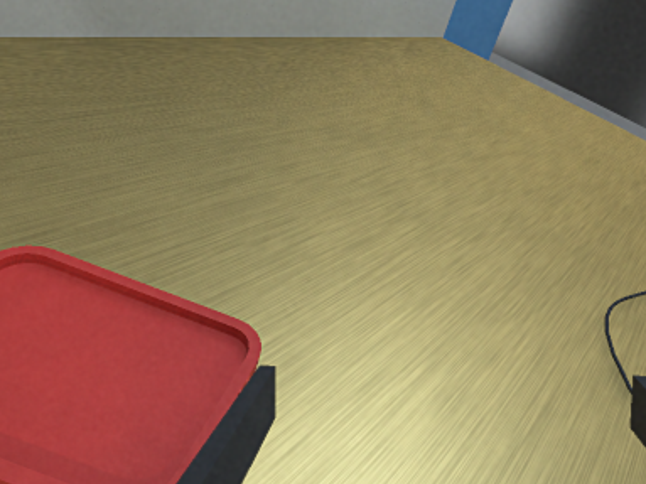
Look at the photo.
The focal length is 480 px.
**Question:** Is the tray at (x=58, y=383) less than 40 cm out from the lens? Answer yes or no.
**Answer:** yes

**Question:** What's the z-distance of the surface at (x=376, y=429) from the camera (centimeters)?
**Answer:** Close to 31.6 cm.

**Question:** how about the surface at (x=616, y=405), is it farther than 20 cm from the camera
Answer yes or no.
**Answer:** yes

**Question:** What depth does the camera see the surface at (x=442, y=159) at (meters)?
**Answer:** Estimated at 0.637 m.

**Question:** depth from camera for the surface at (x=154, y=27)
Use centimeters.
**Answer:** It's about 71.9 cm away.

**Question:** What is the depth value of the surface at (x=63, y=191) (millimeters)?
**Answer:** 428 mm from the camera.

